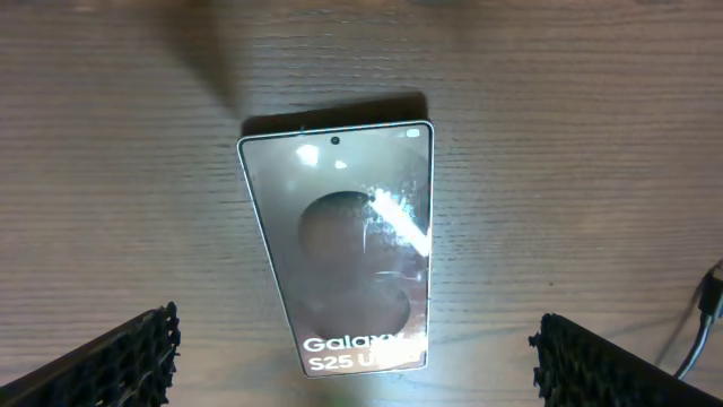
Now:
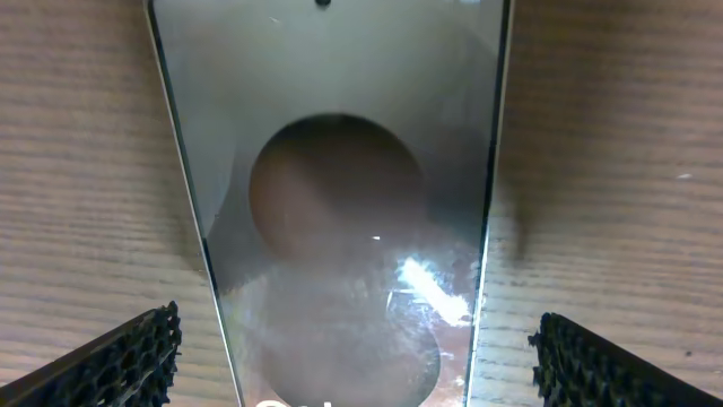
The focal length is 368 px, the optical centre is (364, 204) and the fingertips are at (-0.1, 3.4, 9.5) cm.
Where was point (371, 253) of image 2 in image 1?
[367, 254]
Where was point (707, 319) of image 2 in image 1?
[559, 265]
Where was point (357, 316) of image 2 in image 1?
[361, 287]
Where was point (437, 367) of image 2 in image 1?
[409, 309]
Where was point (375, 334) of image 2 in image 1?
[372, 295]
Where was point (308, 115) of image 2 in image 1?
[329, 192]
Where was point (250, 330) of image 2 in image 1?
[299, 300]
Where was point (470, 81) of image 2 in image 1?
[414, 172]
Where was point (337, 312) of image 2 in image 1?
[350, 286]
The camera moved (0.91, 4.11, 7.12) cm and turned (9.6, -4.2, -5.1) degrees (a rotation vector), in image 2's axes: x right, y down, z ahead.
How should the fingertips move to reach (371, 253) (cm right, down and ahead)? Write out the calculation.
Same point in image 1: (367, 254)
Lens distortion: small
Corrected for the turn = (367, 254) rotated by (-9.6, 4.2, 5.1) degrees = (387, 320)
Disparity in y = 320 - 253 = 67 px
Pixels from centre = 320 - 204 = 116 px
Depth = (focal length · move down - pixels from centre · move ahead) / disparity = (368 · 4.11 - 116 · 7.12) / 67 = (1512.48 - 825.92) / 67 = 686.56 / 67 = 10.2 cm
Right of the camera = (x - centre x) · depth / focal length = (371 - 364) · 10.2 / 368 = 0.2 cm
Down from the camera = (y - centre y) · depth / focal length = (253 - 204) · 10.2 / 368 = 1.4 cm
Offset = (right, down, depth) - fingertips = (0.2, 1.4, 10.2) - (-0.1, 3.4, 9.5) = (0.3, -2.0, 0.7) cm
Between the fingers? maybe
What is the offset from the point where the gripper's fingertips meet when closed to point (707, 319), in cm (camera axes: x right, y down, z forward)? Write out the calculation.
Same point in image 1: (559, 265)
Lens distortion: small
Corrected for the turn = (559, 265) rotated by (-9.6, 4.2, 5.1) degrees = (596, 355)
Disparity in x = 596 - 707 = -111 px
Pixels from centre = 596 - 364 = 232 px
Depth = (focal length · move right - pixels from centre · move ahead) / disparity = (368 · 0.91 - 232 · 7.12) / (-111) = (334.88 - 1651.84) / (-111) = -1316.96 / (-111) = 11.9 cm
Right of the camera = (x - centre x) · depth / focal length = (707 - 364) · 11.9 / 368 = 11.1 cm
Down from the camera = (y - centre y) · depth / focal length = (319 - 204) · 11.9 / 368 = 3.7 cm
Offset = (right, down, depth) - fingertips = (11.1, 3.7, 11.9) - (-0.1, 3.4, 9.5) = (11.2, 0.3, 2.4) cm
Between the fingers? no
